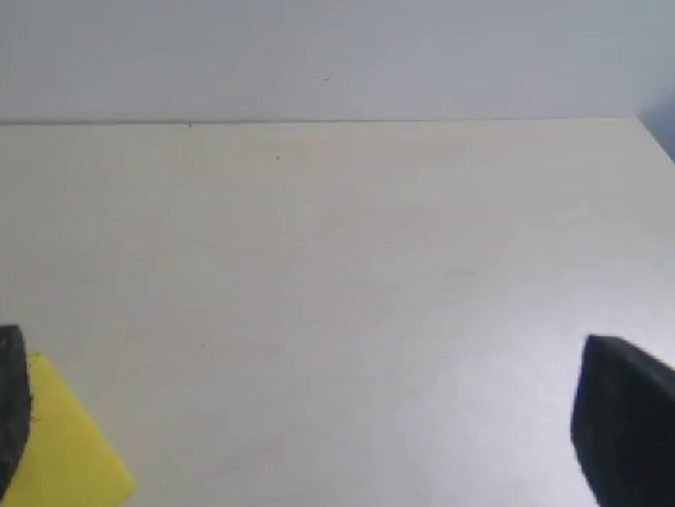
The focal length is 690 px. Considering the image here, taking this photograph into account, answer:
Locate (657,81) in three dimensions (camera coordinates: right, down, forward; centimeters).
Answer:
(34.0, -18.5, 75.2)

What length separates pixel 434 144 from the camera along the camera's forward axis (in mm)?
572

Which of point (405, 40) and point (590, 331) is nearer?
point (405, 40)

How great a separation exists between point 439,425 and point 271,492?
11.9 centimetres

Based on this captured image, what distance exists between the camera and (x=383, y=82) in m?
0.493

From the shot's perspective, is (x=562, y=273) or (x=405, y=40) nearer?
(x=405, y=40)

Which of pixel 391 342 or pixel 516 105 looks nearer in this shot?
pixel 391 342

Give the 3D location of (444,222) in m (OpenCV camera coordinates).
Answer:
(0.079, -0.023, 0.520)

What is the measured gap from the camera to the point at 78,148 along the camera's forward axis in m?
0.372

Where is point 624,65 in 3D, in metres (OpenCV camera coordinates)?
(0.274, -0.180, 0.671)

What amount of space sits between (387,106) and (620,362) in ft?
1.436

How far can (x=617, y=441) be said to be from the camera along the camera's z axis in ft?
0.366

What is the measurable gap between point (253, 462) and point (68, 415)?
0.391 ft

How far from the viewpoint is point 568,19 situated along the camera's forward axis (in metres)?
0.534

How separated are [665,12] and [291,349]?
1.511ft

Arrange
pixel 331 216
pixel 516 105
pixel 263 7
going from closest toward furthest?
pixel 263 7 < pixel 331 216 < pixel 516 105

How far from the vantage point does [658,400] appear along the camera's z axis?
10.0 cm

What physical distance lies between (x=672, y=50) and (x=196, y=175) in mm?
520

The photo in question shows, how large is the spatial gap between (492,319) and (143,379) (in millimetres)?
256

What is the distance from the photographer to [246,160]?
0.440m

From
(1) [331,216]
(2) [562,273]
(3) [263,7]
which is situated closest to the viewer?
(3) [263,7]

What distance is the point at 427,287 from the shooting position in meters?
0.470

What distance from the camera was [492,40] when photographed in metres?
0.510
